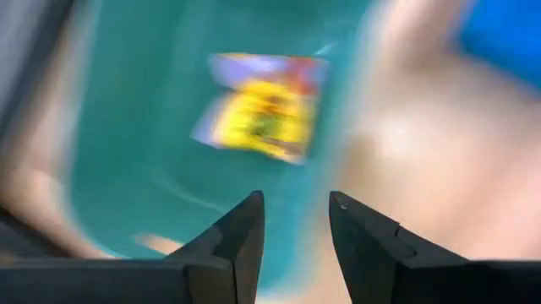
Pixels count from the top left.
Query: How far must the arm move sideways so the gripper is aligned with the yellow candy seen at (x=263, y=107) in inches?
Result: My estimate is 0.7 inches to the left.
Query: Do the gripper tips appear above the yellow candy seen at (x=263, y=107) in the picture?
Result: No.
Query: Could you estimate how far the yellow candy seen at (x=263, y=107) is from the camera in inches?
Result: 7.5 inches or so.
